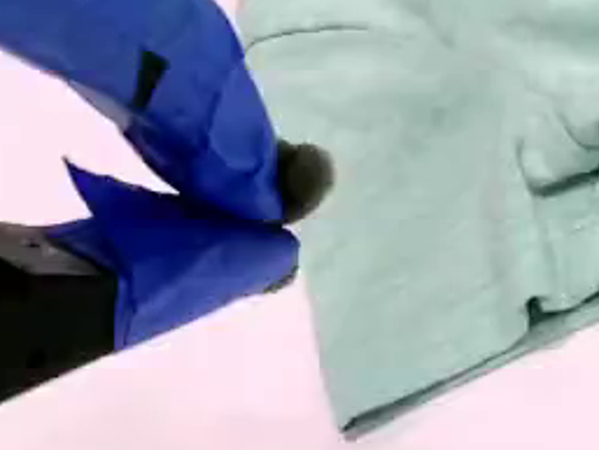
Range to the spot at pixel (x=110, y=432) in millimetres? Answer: ~223 mm.
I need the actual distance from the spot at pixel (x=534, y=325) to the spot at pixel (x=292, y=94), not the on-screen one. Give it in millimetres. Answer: ~79 mm.
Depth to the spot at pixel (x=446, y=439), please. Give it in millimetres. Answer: ~169 mm.
